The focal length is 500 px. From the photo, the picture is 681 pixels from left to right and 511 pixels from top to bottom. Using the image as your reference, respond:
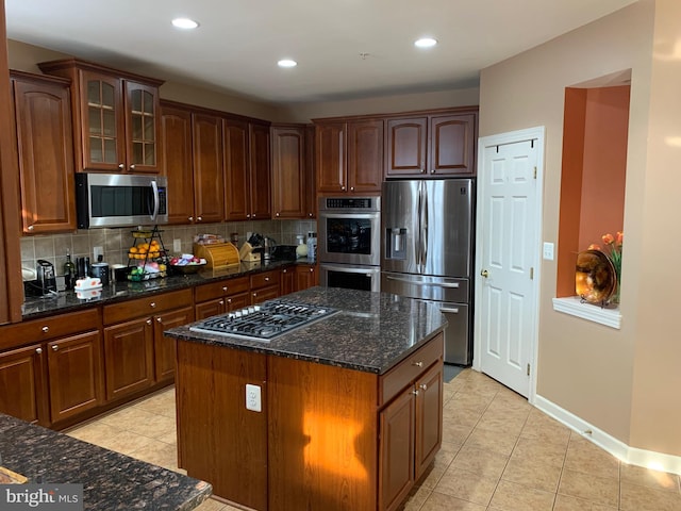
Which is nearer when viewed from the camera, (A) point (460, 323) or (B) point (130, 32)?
(B) point (130, 32)

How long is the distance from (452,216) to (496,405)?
1694 millimetres

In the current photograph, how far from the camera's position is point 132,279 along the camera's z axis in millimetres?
4184

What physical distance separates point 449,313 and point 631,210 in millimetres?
2055

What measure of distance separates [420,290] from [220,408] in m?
2.74

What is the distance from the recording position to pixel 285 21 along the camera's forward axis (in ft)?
10.3

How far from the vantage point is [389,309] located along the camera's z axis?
3.04m

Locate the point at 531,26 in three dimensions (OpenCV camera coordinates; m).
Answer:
(1.24, -1.49, 3.24)

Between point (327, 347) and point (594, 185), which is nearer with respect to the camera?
point (327, 347)

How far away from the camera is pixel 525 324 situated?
3.92 meters

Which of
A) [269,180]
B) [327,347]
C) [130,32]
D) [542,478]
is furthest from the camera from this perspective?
[269,180]

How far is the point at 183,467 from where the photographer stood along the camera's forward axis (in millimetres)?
2609

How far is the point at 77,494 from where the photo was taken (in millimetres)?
1090

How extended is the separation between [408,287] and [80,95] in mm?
3198

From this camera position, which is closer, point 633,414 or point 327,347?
point 327,347

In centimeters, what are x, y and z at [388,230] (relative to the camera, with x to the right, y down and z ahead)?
(48, -25, 497)

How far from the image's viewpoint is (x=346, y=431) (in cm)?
216

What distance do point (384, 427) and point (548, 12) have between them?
2590 mm

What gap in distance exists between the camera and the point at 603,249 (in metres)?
3.52

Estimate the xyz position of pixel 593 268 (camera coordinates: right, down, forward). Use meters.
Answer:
(1.70, 0.09, 3.34)

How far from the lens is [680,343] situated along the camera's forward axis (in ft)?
9.29

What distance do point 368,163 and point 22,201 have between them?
3075 mm

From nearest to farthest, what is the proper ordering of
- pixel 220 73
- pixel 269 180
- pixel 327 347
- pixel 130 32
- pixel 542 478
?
pixel 327 347, pixel 542 478, pixel 130 32, pixel 220 73, pixel 269 180
